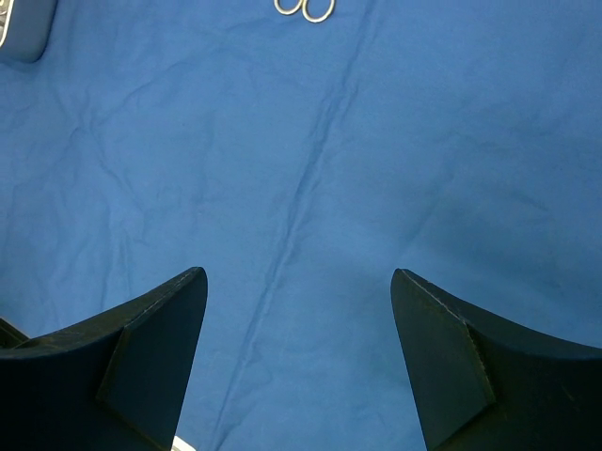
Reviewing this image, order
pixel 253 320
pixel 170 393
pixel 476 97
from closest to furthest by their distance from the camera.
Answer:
1. pixel 170 393
2. pixel 476 97
3. pixel 253 320

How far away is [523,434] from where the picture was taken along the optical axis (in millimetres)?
63

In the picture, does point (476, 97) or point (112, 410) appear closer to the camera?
point (112, 410)

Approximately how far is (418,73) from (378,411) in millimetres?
265

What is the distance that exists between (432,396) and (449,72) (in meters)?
0.236

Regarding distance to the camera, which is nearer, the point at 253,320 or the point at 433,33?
the point at 433,33

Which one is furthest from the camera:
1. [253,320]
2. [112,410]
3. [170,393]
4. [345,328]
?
[253,320]

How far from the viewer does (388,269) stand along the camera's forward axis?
0.288 metres

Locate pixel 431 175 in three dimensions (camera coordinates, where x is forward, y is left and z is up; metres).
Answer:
(0.273, -0.098, 0.036)

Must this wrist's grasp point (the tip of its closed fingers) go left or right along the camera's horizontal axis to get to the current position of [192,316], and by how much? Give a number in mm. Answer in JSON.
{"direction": "left", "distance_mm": 35}

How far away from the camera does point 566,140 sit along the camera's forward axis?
24.4 centimetres

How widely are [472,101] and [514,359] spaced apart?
0.243m

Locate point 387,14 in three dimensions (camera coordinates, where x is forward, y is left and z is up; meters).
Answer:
(0.274, -0.066, 0.157)

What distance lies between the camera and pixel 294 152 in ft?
1.000

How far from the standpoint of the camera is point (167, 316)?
0.352 feet

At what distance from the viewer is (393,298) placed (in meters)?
0.145

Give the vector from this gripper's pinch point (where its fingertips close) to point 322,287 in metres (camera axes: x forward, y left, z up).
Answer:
(0.157, -0.022, -0.033)

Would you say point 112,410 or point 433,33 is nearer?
point 112,410

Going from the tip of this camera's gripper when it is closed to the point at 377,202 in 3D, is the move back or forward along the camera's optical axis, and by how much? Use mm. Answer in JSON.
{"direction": "forward", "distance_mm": 138}

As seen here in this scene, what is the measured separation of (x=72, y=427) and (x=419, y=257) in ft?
0.825

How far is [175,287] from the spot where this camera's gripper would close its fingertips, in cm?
4.8

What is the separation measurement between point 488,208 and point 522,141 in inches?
1.98

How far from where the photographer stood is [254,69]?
31.1cm

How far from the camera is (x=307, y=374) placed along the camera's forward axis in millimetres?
317

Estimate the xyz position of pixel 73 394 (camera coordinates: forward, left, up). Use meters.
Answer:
(0.064, 0.040, -0.030)

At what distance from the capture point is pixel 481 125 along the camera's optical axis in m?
0.260

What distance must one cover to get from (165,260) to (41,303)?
18.2 cm
